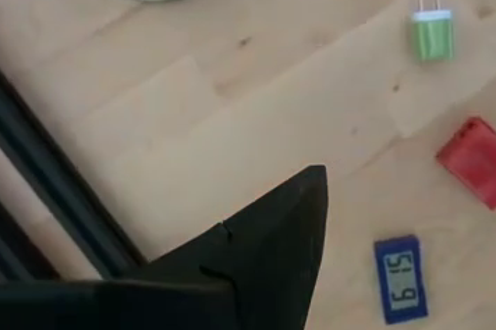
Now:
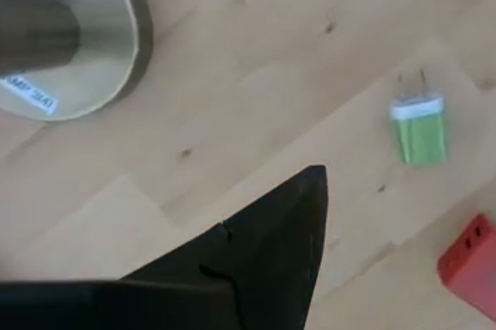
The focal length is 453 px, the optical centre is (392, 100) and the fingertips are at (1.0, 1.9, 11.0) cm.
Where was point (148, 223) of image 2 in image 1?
[202, 101]
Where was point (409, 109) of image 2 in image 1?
[426, 13]
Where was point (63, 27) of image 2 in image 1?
out of view
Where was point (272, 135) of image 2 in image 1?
[314, 35]
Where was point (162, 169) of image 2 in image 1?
[221, 54]
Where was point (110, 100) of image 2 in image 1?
out of view
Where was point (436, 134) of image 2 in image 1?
[446, 35]
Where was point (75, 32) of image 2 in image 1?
out of view
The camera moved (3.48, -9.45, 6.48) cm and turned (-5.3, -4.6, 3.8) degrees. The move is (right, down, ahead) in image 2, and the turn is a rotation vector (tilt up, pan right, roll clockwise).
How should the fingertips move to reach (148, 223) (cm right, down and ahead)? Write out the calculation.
In image 1: (202, 101)
Lens distortion: small
Without the rotation = (202, 101) rotated by (5.3, 4.6, -3.8) degrees = (242, 71)
Disparity in y = 71 − 223 = -152 px
Pixels from centre = 71 − 100 = -29 px
Depth = (focal length × move down − pixels from centre × move ahead) ÷ disparity = (453 × (-9.45) − (-29) × 6.48) ÷ (-152) = (-4280.85 − (-187.92)) ÷ (-152) = -4092.93 ÷ (-152) = 26.9 cm
Right of the camera ≈ -14.7 cm
Down from the camera ≈ 7.4 cm
Offset = (right, down, depth) − fingertips = (-14.7, 7.4, 26.9) − (1.0, 1.9, 11.0) = (-15.7, 5.5, 15.9) cm
Would closing now pinch that exact spot? no
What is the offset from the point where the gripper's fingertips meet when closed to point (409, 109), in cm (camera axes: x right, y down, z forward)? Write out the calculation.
In image 1: (426, 13)
Lens distortion: small
Without the rotation = (426, 13) rotated by (5.3, 4.6, -3.8) degrees = (457, -36)
Disparity in y = -36 − 109 = -145 px
Pixels from centre = -36 − 100 = -136 px
Depth = (focal length × move down − pixels from centre × move ahead) ÷ disparity = (453 × (-9.45) − (-136) × 6.48) ÷ (-145) = (-4280.85 − (-881.28)) ÷ (-145) = -3399.57 ÷ (-145) = 23.4 cm
Right of the camera = (x − centre x) × depth ÷ focal length = (409 − 392) × 23.4 ÷ 453 = 0.9 cm
Down from the camera = (y − centre y) × depth ÷ focal length = (109 − 100) × 23.4 ÷ 453 = 0.5 cm
Offset = (right, down, depth) − fingertips = (0.9, 0.5, 23.4) − (1.0, 1.9, 11.0) = (-0.1, -1.4, 12.4) cm
Would closing now pinch that exact spot? no
